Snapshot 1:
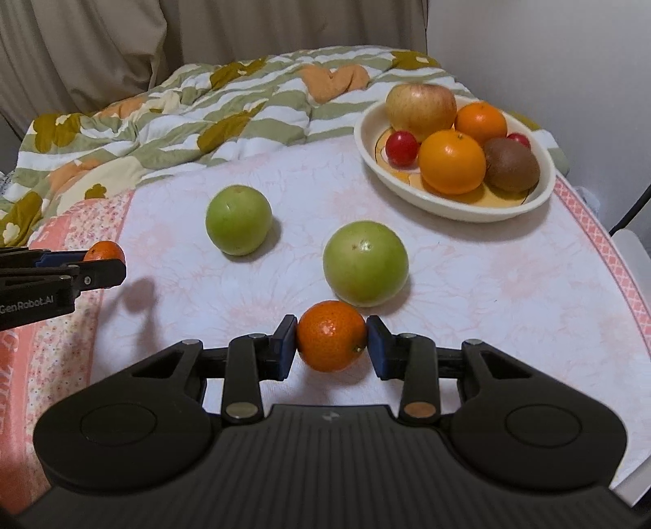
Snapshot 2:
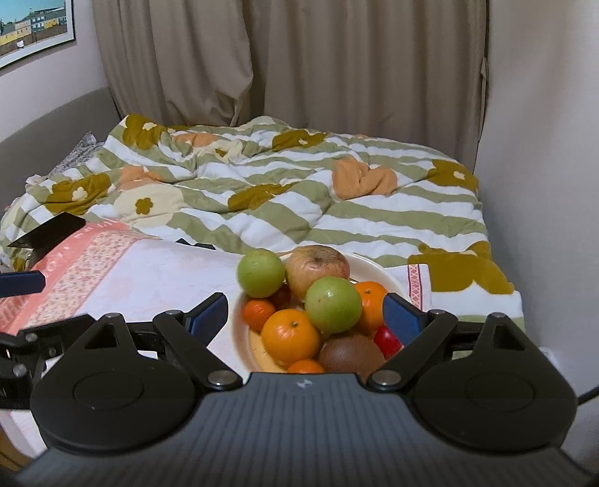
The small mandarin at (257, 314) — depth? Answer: Maybe 28.6 cm.
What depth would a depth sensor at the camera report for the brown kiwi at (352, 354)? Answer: Around 23.7 cm.
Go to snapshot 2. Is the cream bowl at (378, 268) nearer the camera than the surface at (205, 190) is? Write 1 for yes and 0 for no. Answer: 1
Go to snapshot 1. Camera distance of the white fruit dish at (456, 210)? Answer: 20.3 cm, roughly.
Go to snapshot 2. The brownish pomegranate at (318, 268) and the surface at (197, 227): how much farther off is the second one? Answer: I'd say 45.7 cm.
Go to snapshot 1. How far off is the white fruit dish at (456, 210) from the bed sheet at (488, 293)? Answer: The distance is about 6.5 cm.
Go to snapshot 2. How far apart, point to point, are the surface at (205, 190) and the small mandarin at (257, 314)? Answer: 71.8 cm
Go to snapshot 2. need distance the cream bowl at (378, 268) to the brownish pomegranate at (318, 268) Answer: approx 8.4 cm
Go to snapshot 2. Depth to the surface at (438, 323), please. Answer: Somewhere near 8.3 cm.
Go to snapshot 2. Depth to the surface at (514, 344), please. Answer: The surface at (514, 344) sits about 6.5 cm away.
